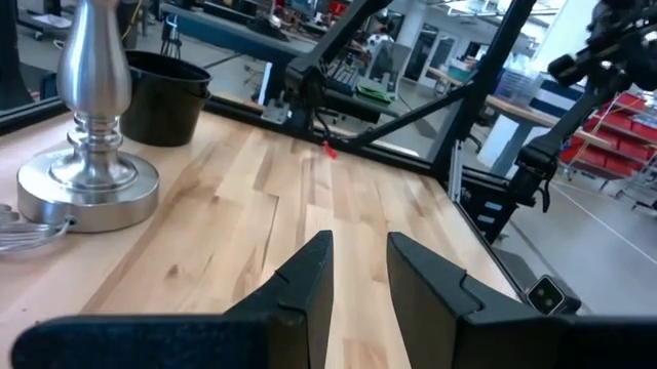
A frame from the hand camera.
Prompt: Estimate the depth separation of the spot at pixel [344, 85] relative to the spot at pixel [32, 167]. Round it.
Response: Around 0.80 m, I think.

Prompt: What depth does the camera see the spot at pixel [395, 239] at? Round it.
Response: The camera is 0.10 m from the spot at pixel [395, 239].

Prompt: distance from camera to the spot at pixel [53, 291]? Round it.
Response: Its depth is about 0.26 m.

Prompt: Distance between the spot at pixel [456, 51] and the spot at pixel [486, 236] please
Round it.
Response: That's roughly 3.74 m.

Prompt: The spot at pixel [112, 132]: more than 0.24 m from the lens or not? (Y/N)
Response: Y

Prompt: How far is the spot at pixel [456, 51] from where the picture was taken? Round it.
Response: It's roughly 4.04 m from the lens.

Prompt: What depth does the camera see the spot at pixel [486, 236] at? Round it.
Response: Estimated at 0.95 m.

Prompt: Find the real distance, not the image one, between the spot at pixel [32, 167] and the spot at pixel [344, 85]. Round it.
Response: I get 0.93 m.

